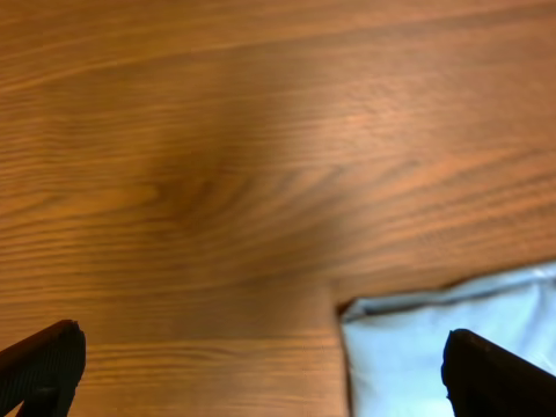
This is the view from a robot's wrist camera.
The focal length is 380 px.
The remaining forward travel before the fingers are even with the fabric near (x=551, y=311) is 126 millimeters.
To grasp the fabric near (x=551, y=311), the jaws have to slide right.
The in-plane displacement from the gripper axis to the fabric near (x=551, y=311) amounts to 194 millimeters right and 101 millimeters down.
